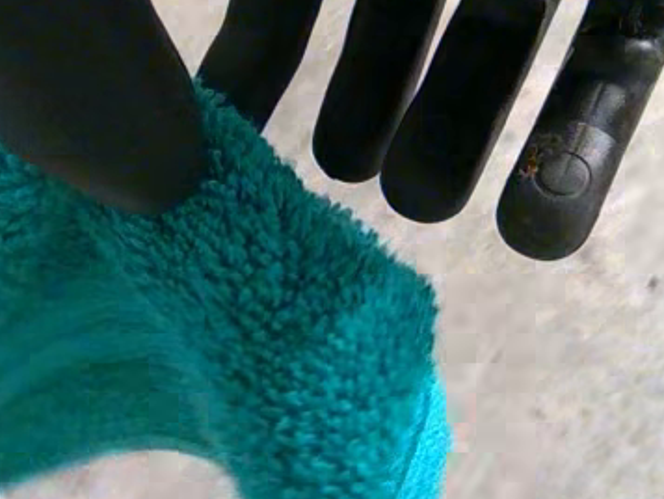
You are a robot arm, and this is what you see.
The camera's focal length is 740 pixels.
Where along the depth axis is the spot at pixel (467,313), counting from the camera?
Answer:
Roughly 65.7cm from the viewpoint.
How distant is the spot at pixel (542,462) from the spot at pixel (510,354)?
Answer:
They're about 9.5cm apart.
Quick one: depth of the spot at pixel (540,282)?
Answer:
65.6cm, roughly.
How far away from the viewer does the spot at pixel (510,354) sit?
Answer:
Looks like 64.9cm.
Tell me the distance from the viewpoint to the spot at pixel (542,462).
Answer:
Somewhere near 63.3cm.
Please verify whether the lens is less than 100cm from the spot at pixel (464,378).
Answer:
Yes.
